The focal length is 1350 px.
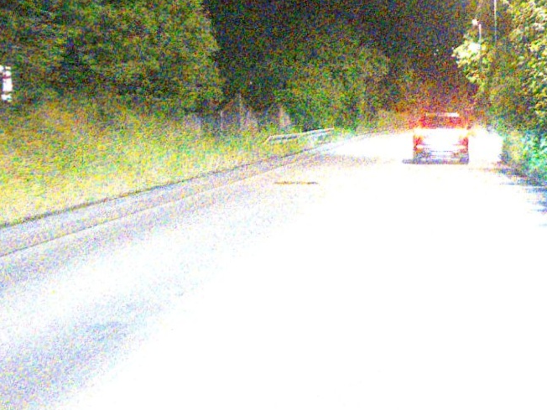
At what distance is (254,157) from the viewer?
39.5 meters

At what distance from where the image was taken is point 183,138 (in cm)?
3439

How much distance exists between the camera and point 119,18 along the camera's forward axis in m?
28.1

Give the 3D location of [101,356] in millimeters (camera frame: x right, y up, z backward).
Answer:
(-1112, -940, -9239)

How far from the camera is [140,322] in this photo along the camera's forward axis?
10.6 metres

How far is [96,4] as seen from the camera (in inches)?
954

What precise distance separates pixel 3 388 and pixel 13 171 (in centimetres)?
1328

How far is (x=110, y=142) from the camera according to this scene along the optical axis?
1151 inches

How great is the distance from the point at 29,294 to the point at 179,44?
20.8 meters

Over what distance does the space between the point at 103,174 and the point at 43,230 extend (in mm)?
4287

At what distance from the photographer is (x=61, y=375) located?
28.2 ft

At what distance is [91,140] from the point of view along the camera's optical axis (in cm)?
2804

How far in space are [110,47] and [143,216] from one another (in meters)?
9.65

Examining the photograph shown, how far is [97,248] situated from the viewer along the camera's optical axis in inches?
650

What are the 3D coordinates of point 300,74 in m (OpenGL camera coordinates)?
(1.53, 7.07, -77.33)

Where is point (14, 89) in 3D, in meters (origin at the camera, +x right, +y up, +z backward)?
(-4.12, 1.79, -22.55)
